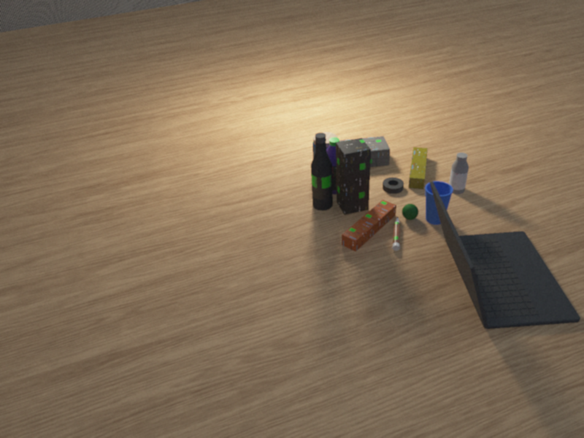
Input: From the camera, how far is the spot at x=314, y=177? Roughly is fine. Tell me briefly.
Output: Its depth is about 1.4m.
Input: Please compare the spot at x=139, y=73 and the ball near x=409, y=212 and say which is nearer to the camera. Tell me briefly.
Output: It looks like the ball near x=409, y=212 is nearer.
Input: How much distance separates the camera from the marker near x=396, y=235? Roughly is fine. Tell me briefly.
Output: Approximately 1.3m.
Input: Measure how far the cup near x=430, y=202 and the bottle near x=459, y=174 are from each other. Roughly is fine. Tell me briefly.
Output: Straight line: 0.2m.
